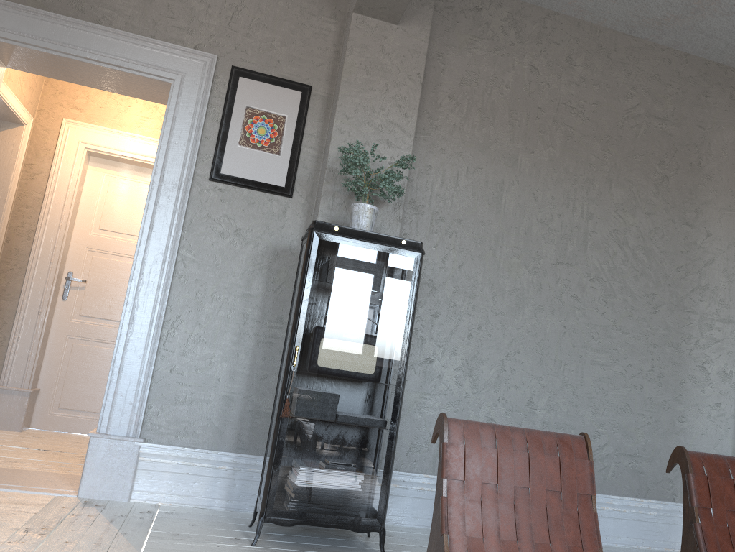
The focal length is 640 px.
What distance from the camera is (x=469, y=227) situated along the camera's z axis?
152 inches

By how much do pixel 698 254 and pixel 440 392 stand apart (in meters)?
2.04

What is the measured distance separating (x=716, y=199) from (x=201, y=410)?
142 inches

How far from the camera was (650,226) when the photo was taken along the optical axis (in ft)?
13.8

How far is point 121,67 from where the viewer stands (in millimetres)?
3425

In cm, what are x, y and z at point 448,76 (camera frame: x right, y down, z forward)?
(33, -123, 392)

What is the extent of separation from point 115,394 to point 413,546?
1674mm

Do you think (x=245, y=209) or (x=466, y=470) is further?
(x=245, y=209)

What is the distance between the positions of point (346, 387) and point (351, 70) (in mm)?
1769

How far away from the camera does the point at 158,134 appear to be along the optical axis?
518cm

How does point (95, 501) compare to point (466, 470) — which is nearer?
point (466, 470)

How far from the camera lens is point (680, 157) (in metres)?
4.32

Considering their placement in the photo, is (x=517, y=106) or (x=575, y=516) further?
(x=517, y=106)

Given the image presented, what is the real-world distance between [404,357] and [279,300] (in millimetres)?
876

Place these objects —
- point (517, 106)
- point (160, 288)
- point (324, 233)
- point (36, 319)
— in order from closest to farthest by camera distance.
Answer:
point (324, 233) < point (160, 288) < point (517, 106) < point (36, 319)

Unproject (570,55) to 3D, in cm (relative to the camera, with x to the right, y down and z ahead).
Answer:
(115, -144, 418)

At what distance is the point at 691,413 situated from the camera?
13.5 feet

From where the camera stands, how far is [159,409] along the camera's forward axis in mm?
3278

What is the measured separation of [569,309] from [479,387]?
2.54 ft

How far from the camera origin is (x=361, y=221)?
312 cm

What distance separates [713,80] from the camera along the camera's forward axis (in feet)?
14.6

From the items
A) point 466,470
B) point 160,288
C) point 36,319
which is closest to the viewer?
point 466,470

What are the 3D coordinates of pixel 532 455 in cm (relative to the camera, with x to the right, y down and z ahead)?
(42, 54, 193)
